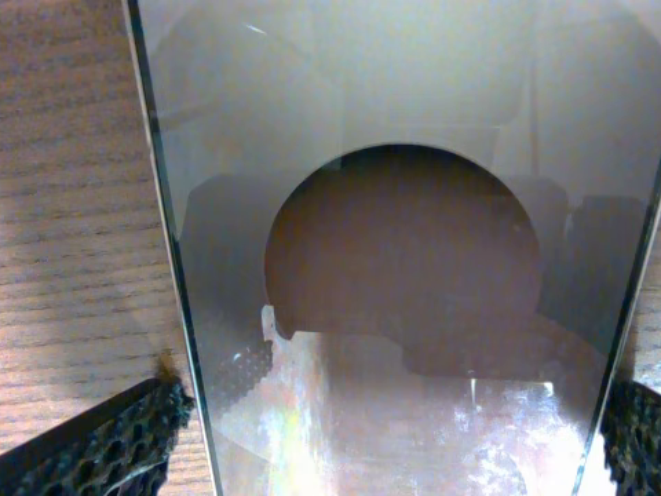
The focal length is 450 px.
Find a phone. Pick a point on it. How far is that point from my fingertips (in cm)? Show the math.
Where the fingertips would meet: at (388, 406), depth ≈ 9.5 cm
Phone: at (415, 149), depth ≈ 7.2 cm
Forward = object depth − fingertip depth = 7.2 − 9.5 = -2.3 cm
Right of the fingertips ≈ 0.4 cm
Down from the fingertips ≈ -5.0 cm
Straight-line distance = √(forward² + right² + down²) = √((-2.3)² + 0.4² + (-5.0)²) = 5.5 cm
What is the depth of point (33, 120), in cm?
7.2
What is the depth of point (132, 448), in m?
0.08
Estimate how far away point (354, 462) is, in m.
0.10
